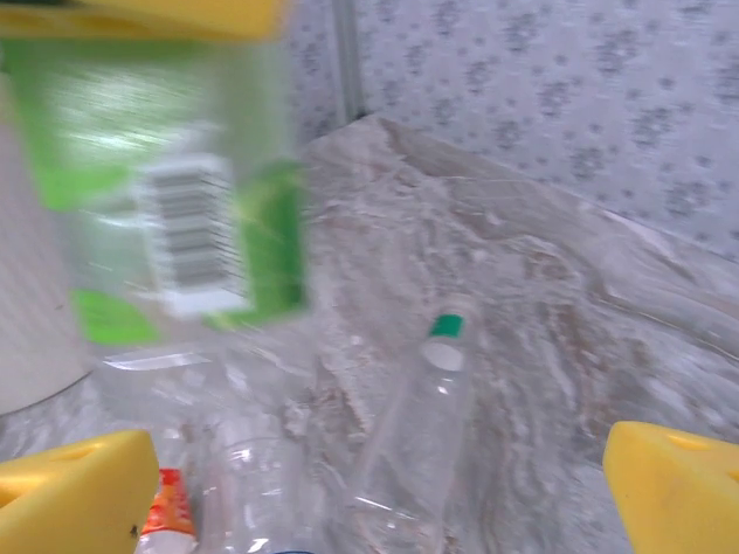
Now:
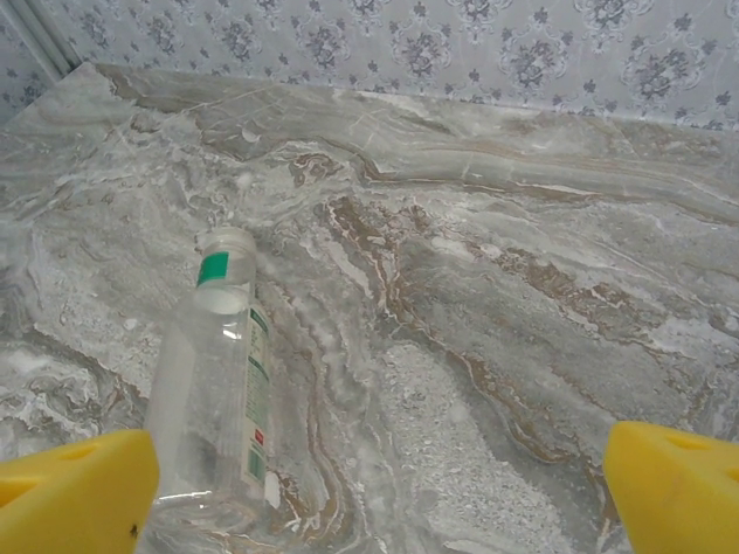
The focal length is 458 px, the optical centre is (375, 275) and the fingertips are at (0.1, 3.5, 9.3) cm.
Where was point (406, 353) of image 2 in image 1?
[596, 478]
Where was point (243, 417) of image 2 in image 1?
[430, 464]
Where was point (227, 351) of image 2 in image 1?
[431, 399]
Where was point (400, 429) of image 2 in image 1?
[571, 548]
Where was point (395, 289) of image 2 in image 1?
[600, 411]
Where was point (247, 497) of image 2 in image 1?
[422, 532]
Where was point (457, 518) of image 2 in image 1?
out of view
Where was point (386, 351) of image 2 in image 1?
[575, 466]
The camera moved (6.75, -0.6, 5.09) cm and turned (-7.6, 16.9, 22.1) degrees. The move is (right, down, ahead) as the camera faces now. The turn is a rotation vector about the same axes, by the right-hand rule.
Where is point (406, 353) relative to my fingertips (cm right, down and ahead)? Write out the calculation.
Match in image 1: (596, 478)
Lens distortion: small
Without the rotation = (596, 478) rotated by (7.6, -16.9, -22.1) degrees = (484, 334)
Disparity in x = 484 − 406 = 78 px
Pixels from centre = 484 − 375 = 109 px
Depth = (focal length × move right − pixels from centre × move ahead) ÷ disparity = (458 × 6.75 − 109 × 5.09) ÷ 78 = (3091.5 − 554.81) ÷ 78 = 2536.69 ÷ 78 = 32.5 cm
Right of the camera = (x − centre x) × depth ÷ focal length = (406 − 375) × 32.5 ÷ 458 = 2.2 cm
Down from the camera = (y − centre y) × depth ÷ focal length = (353 − 275) × 32.5 ÷ 458 = 5.5 cm
From the fingertips = (right, down, depth) − fingertips = (2.2, 5.5, 32.5) − (0.1, 3.5, 9.3) = (2.1, 2.0, 23.2) cm
Would closing now pinch that exact spot? no
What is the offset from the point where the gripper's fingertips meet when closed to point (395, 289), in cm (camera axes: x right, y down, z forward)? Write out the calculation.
Match in image 1: (600, 411)
Lens distortion: small
Without the rotation = (600, 411) rotated by (7.6, -16.9, -22.1) degrees = (469, 279)
Disparity in x = 469 − 395 = 74 px
Pixels from centre = 469 − 375 = 94 px
Depth = (focal length × move right − pixels from centre × move ahead) ÷ disparity = (458 × 6.75 − 94 × 5.09) ÷ 74 = (3091.5 − 478.46) ÷ 74 = 2613.04 ÷ 74 = 35.3 cm
Right of the camera = (x − centre x) × depth ÷ focal length = (395 − 375) × 35.3 ÷ 458 = 1.5 cm
Down from the camera = (y − centre y) × depth ÷ focal length = (289 − 275) × 35.3 ÷ 458 = 1.1 cm
From the fingertips = (right, down, depth) − fingertips = (1.5, 1.1, 35.3) − (0.1, 3.5, 9.3) = (1.4, -2.4, 26.0) cm
Would closing now pinch that exact spot? no
